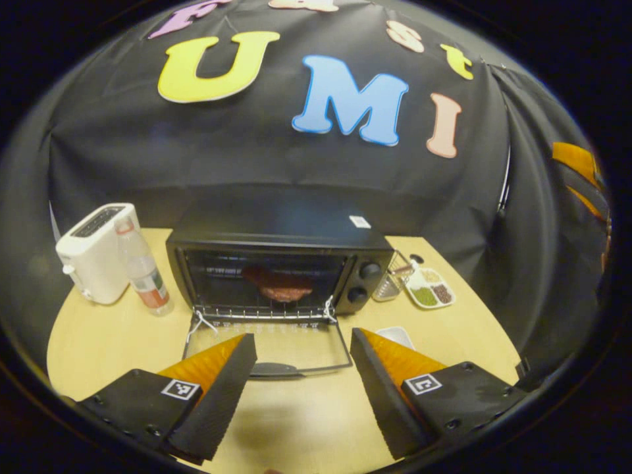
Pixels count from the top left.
Q: The plastic bottle at (141, 266) and point (359, 155): how much farther off is the second one in centimeters? Round it.
A: 36 centimetres
Q: Is distance camera to the black electric oven at (276, 227) smaller than 17 centimetres?
A: nope
Q: Who's closer to the camera, point (247, 130) or point (403, 198)?
A: point (247, 130)
Q: How far away from the viewer does point (283, 245) sit in centimeters? Round it.
A: 28 centimetres
Q: What depth does the camera see point (434, 168) at in centimeters? Round it.
A: 68 centimetres
Q: How much farther from the viewer is point (329, 101) than point (403, 338) in centimeters? Round it.
A: 16 centimetres
Q: How far is point (329, 101) from point (283, 245) in centimeters? Round it.
A: 51 centimetres
